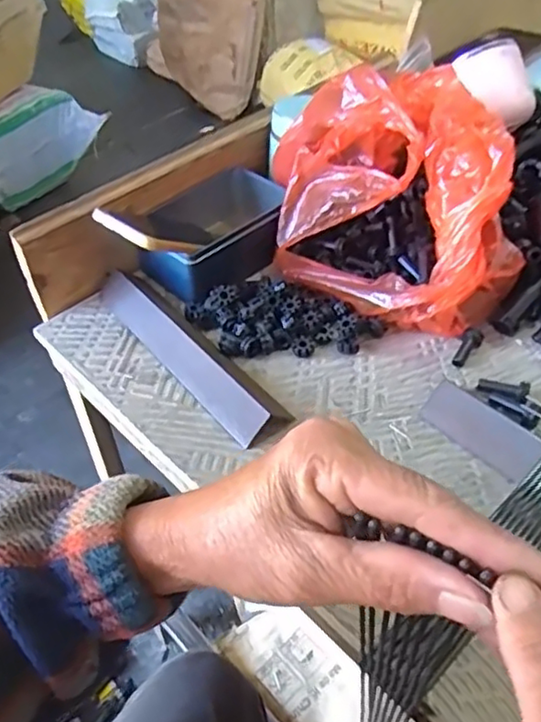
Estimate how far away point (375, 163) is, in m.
0.499
